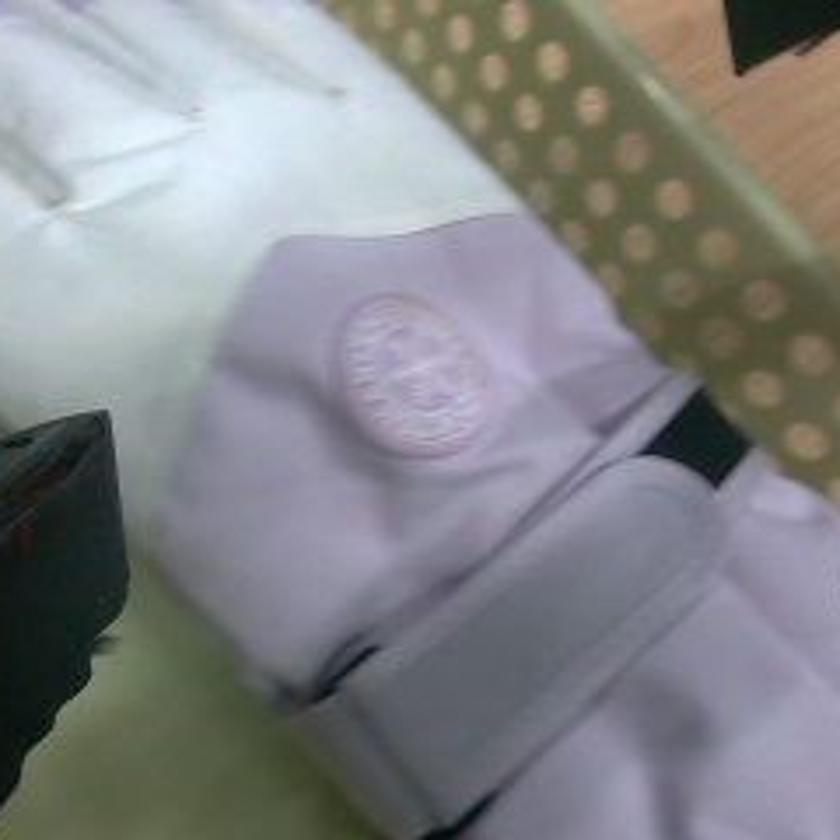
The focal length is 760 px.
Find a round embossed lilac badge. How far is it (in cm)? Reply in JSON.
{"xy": [414, 372], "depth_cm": 12.9}
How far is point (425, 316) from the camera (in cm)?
13.5
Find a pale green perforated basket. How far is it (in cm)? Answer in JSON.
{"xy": [166, 761], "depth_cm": 15.8}
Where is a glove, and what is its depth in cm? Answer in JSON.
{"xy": [141, 190], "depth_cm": 12.9}
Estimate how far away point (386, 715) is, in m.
0.12
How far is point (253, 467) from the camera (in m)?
0.12
